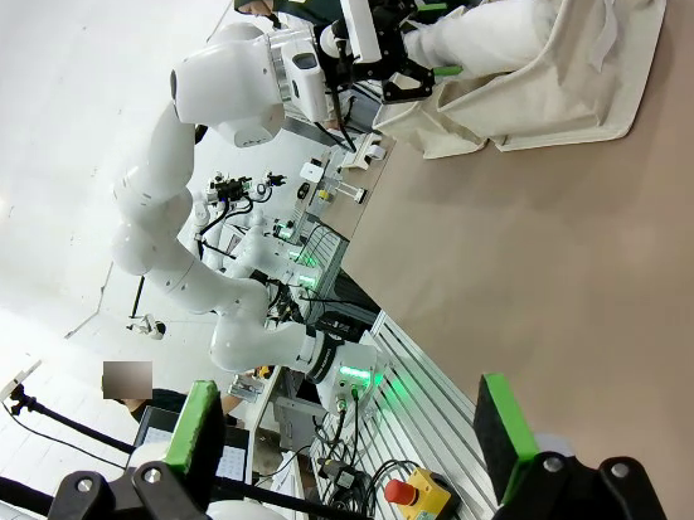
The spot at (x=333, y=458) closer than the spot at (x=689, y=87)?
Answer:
No
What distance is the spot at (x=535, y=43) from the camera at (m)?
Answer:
0.410 m
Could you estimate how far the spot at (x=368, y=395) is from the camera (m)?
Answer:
1.049 m
